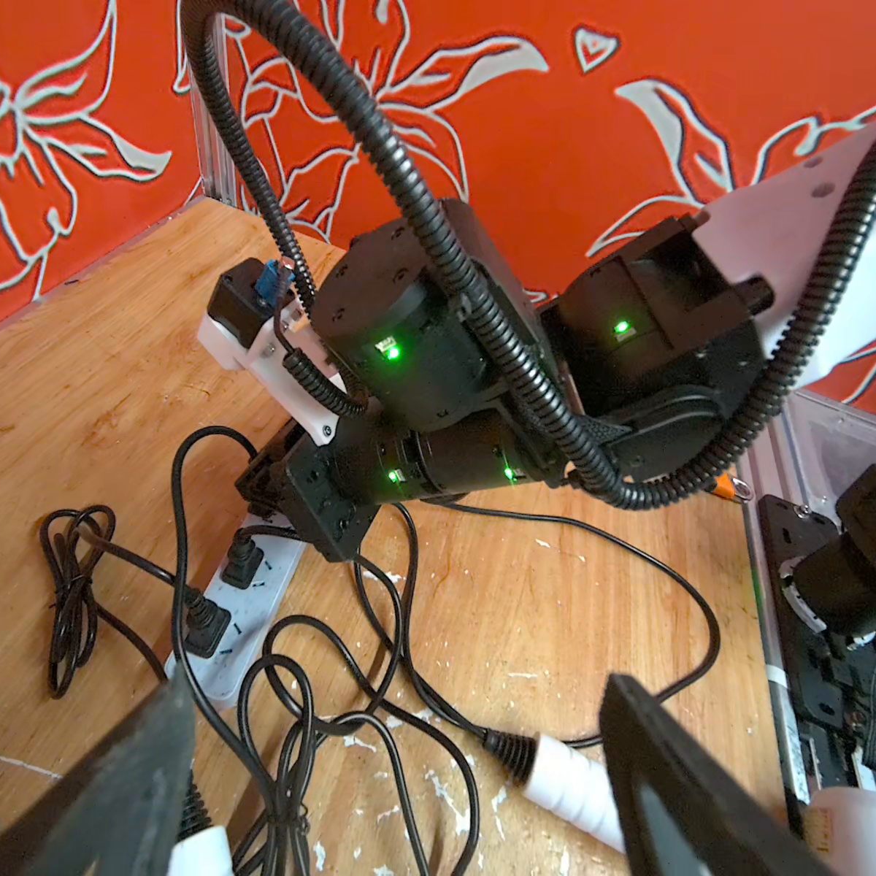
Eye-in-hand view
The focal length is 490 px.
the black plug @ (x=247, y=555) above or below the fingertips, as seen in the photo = above
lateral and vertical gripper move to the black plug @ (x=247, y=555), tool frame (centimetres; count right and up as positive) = (-9.3, -12.3)
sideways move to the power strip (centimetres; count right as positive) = -9.1
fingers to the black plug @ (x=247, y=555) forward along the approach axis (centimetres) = 18.2
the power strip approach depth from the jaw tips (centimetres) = 16.9
